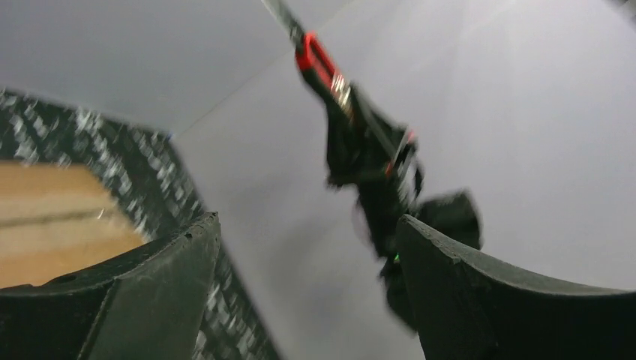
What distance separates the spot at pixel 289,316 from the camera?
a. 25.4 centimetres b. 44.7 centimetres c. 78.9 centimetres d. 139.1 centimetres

c

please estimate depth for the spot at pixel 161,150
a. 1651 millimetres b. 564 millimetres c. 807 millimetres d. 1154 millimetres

c

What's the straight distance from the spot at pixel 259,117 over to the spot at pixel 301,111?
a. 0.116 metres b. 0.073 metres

a

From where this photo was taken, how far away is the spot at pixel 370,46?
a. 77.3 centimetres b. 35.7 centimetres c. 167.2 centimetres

a

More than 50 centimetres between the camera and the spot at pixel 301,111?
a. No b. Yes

b

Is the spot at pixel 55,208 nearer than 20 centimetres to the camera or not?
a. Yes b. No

b

